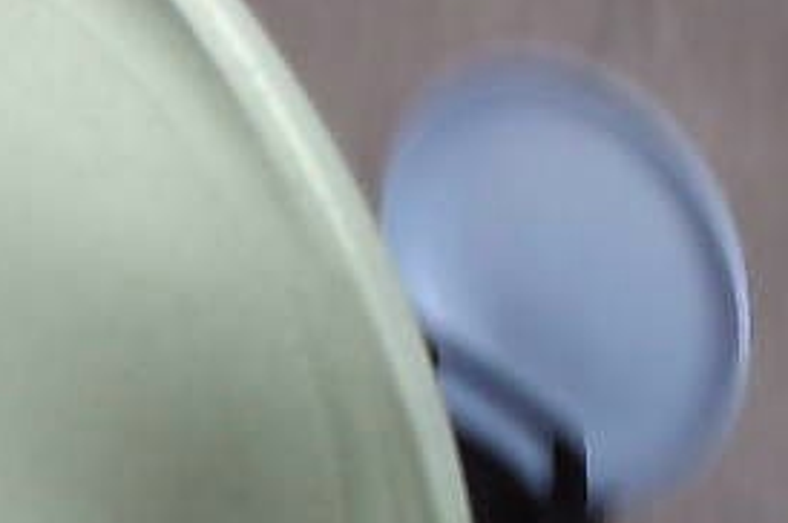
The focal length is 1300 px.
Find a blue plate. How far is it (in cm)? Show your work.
Pixel: (556, 225)
Edge pixels: (497, 59), (654, 489)
Span in the image = √((654 - 497)² + (489 - 59)²) = 458 px
Physical span ≈ 19.5 cm
Depth = focal length · physical span / span in the image = 1300 · 19.5 / 458 = 55.3 cm
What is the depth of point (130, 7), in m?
0.135
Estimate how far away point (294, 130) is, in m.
0.107
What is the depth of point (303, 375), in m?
0.143
